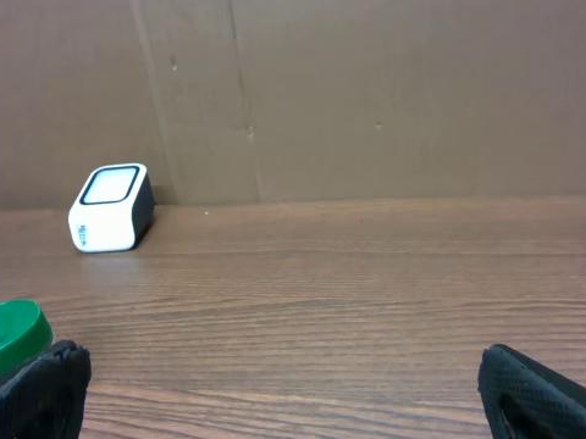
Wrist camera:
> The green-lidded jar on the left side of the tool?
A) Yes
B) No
A
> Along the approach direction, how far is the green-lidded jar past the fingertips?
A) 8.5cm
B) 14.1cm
B
